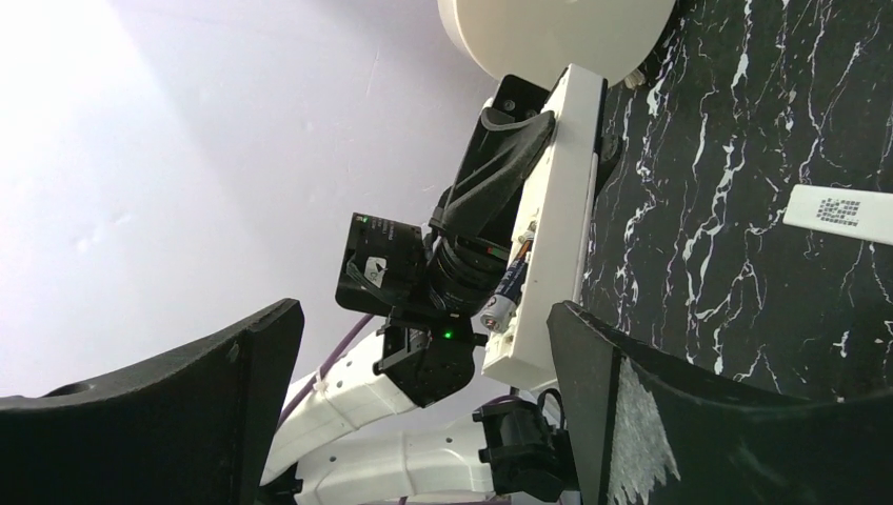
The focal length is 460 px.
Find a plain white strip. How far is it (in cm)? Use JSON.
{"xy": [842, 214], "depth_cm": 28.5}
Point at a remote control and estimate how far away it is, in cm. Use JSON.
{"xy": [554, 233], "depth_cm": 16.7}
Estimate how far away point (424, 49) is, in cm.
73.6
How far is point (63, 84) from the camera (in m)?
0.656
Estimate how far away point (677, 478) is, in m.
0.070
